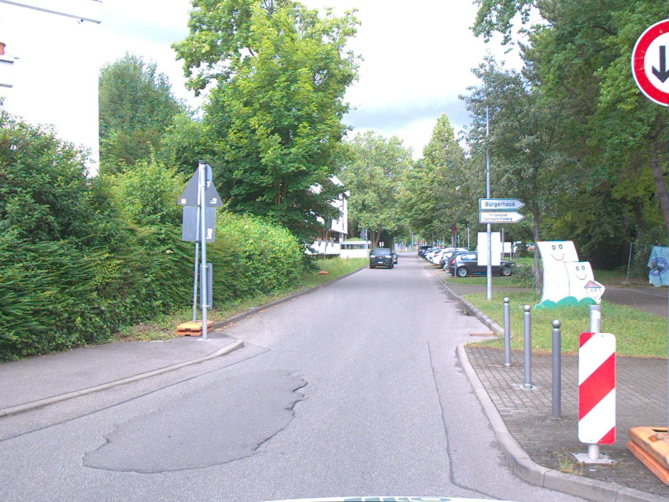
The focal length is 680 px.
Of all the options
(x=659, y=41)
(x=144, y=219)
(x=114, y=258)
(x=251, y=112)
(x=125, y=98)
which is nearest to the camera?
(x=659, y=41)

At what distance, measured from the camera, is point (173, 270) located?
45.7 ft

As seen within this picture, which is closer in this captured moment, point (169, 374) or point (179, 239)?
point (169, 374)

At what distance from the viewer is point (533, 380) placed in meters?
8.19

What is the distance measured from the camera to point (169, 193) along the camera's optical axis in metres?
13.8

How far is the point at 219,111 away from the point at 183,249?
1620 cm

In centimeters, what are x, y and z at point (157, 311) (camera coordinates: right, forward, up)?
(-338, 1305, -111)

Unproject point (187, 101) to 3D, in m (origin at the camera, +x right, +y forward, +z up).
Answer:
(-6.57, 30.39, 6.36)

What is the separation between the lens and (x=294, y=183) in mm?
27659

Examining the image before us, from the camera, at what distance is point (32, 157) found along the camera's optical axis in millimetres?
9964

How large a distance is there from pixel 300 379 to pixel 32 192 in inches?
180

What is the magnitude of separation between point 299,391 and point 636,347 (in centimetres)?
639

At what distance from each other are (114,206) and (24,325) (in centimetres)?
255

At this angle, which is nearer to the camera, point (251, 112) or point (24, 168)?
point (24, 168)

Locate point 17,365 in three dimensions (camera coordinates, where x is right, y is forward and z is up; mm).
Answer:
(-4276, 9302, -1477)

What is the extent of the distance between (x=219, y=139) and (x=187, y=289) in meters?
15.3

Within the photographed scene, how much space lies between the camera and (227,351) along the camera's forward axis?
10.8 m

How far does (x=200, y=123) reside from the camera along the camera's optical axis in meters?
31.0

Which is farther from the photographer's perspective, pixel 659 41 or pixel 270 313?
pixel 270 313

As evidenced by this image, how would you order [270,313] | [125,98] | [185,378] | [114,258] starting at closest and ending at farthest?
[185,378] → [114,258] → [270,313] → [125,98]

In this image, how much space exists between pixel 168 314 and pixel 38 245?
4184 millimetres

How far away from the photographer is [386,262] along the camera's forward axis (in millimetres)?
59376

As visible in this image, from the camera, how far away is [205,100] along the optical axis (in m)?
30.5
